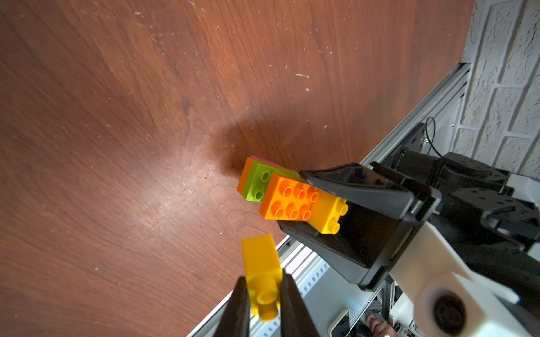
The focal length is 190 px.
grip width for the orange block at (289,198) - 3 cm.
the orange block at (289,198) depth value - 14 cm.
